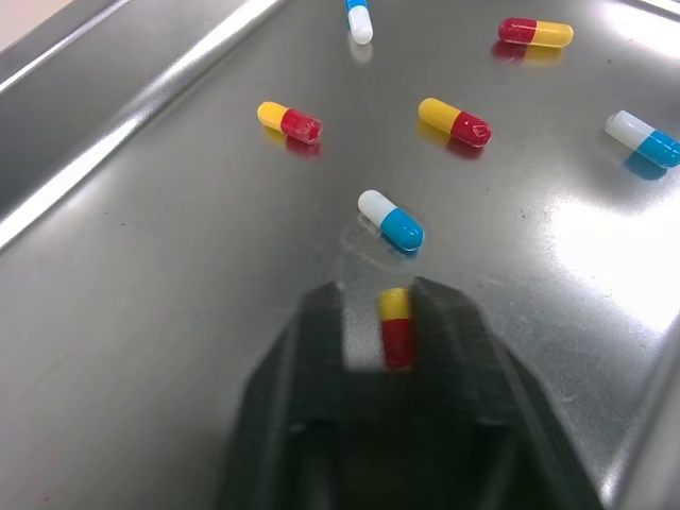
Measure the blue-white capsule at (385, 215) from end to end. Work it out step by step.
True size ≈ 2.1 cm
Endpoints: (363, 194), (419, 246)
Apparent size = sqrt((419 - 363)^2 + (246 - 194)^2) = 76 px
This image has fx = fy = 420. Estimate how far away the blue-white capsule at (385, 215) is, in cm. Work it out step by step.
Depth = focal length * true size / apparent size = 420 * 2.1 / 76 = 11.6 cm
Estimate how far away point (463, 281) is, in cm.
10.5
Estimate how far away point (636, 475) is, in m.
0.083
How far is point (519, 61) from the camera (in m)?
0.137
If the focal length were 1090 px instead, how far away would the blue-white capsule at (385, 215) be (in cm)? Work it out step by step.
Depth = focal length * true size / apparent size = 1090 * 2.1 / 76 = 30.1 cm
